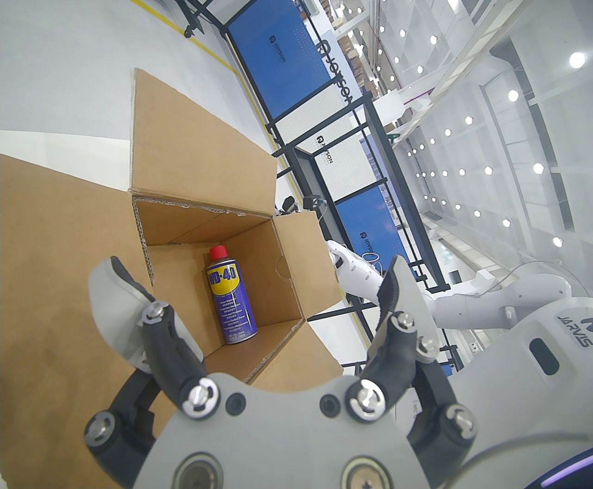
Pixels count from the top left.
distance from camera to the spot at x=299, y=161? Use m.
About 0.93 m.
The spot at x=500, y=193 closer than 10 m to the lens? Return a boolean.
True
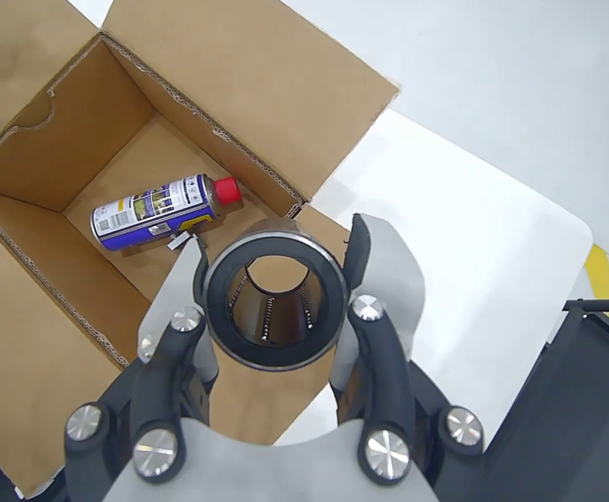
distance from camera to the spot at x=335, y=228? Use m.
About 0.28 m.
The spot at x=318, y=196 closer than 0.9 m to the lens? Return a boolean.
True
